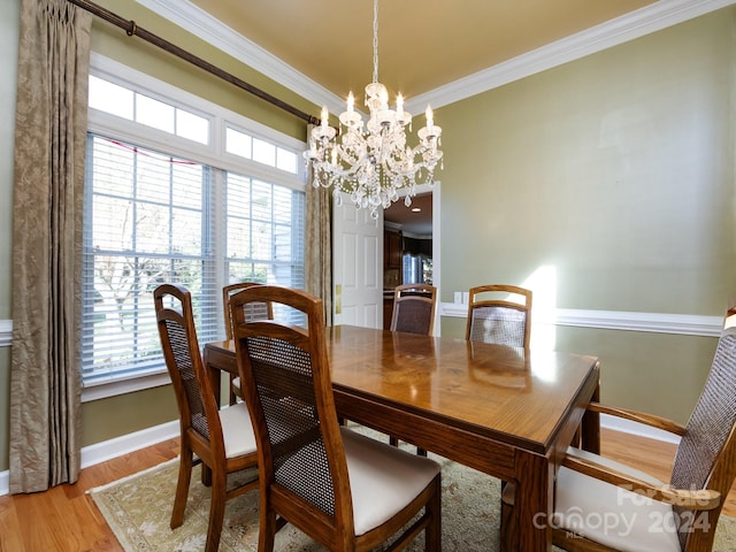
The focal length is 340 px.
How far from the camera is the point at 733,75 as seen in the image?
86.5 inches

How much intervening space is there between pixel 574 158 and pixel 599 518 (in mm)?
2669

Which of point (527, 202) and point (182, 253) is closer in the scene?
point (182, 253)

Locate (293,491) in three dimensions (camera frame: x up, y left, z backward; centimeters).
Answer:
(-65, 22, -102)

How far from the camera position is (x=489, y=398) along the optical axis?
106cm

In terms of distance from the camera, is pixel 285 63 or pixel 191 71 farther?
pixel 285 63

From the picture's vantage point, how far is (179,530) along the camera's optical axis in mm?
1479

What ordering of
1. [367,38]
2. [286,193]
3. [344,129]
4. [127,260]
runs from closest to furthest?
[127,260] → [367,38] → [286,193] → [344,129]

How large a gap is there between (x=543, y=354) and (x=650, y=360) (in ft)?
4.81

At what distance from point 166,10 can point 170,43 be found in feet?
0.74

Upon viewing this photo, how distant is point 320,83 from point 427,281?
6629 mm

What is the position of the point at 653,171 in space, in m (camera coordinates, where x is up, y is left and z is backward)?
(0.76, -2.08, -2.45)

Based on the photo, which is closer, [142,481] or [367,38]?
[142,481]

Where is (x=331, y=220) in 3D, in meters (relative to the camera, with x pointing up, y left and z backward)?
(0.59, 0.38, -3.55)

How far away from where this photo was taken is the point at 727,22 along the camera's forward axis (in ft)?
7.32

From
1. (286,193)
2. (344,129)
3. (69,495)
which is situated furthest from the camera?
(344,129)

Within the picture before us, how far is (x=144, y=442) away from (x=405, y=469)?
6.67ft

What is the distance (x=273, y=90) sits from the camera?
3.06 meters

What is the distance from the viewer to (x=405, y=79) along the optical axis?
322cm

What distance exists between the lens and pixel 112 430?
7.04 ft

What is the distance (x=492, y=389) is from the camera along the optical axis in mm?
1141

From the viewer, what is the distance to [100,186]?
209 centimetres

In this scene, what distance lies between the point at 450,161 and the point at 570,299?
1725 millimetres
